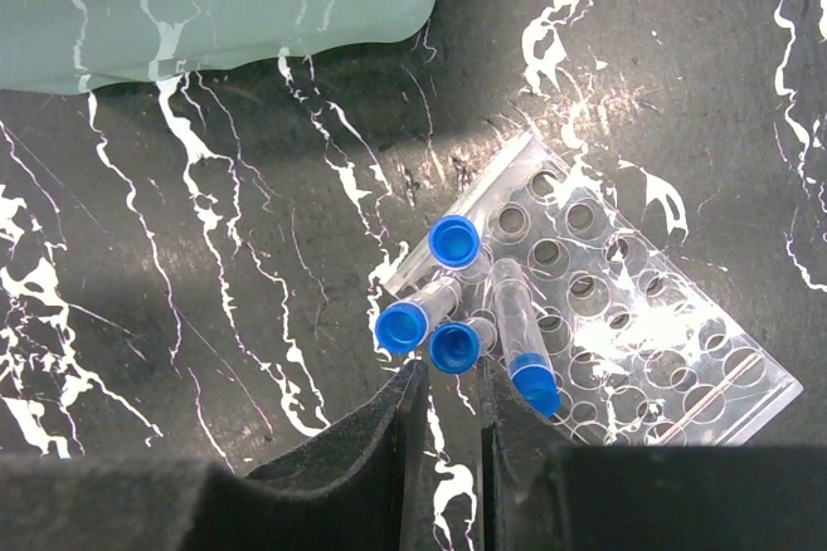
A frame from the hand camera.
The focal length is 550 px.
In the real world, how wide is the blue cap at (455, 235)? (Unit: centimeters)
1.3 cm
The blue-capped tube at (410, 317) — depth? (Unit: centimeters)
14.7 cm
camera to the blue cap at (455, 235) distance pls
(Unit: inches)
5.6 in
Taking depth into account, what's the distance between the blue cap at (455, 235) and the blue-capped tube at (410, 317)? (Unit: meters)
0.025 m
